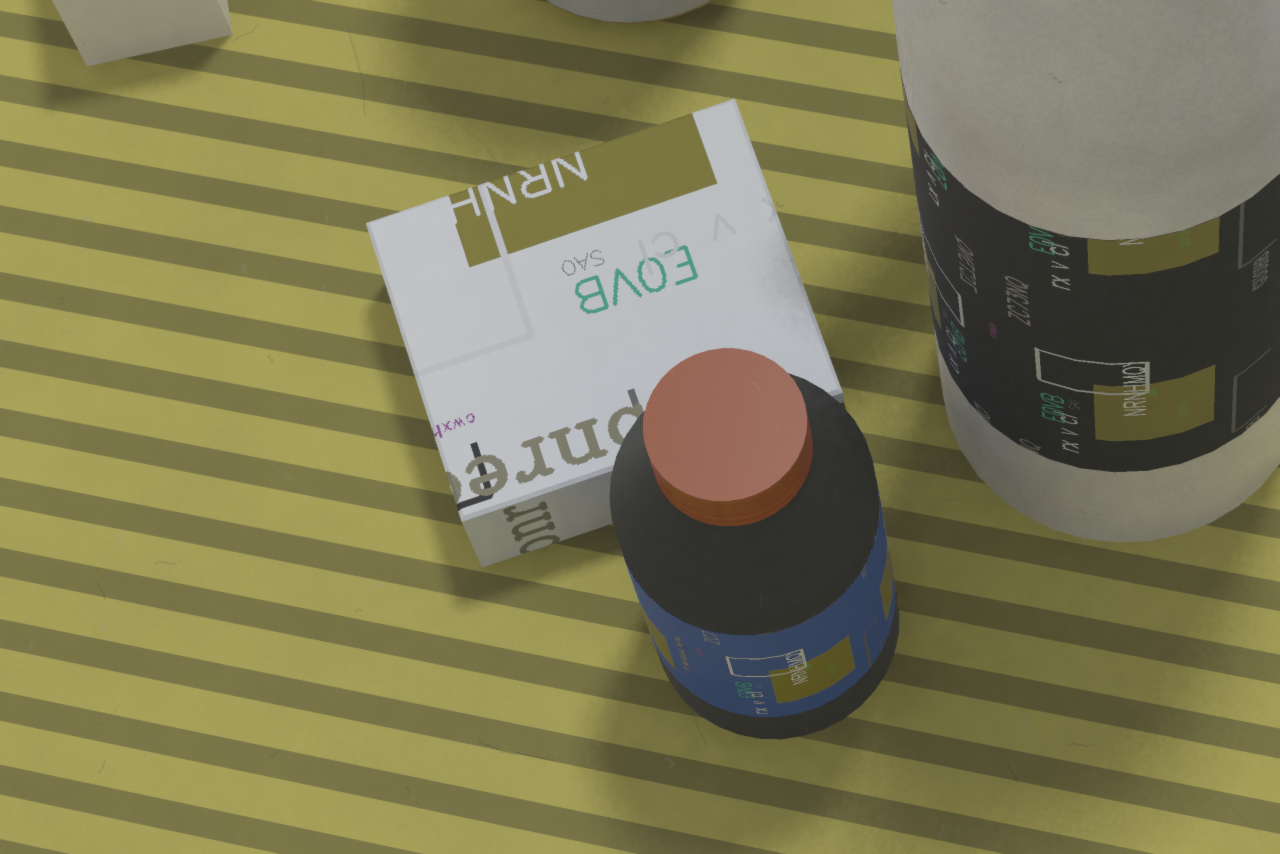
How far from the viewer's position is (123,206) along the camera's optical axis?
2.981ft

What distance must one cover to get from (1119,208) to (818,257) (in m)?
0.19

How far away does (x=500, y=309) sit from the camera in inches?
33.74

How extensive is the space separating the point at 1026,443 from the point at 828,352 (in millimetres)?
72

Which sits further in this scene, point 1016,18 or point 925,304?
point 925,304

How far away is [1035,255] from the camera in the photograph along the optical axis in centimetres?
72.8

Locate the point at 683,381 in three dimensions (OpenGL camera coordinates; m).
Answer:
(0.008, 0.008, -0.758)

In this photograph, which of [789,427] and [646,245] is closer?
[789,427]

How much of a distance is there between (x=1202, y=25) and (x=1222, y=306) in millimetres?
96

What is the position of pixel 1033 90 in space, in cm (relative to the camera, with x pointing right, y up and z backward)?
(6.4, 5.5, -67.7)

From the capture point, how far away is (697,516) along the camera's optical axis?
76.0 centimetres

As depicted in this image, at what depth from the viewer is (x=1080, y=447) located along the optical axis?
2.647ft

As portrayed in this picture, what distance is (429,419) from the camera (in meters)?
0.85

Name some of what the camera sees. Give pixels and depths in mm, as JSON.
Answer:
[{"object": "bottle", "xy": [756, 545], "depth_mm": 765}]

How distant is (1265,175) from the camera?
71.1cm

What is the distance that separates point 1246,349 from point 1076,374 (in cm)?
3.3

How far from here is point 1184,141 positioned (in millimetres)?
682

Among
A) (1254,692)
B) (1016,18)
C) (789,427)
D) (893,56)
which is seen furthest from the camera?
(893,56)
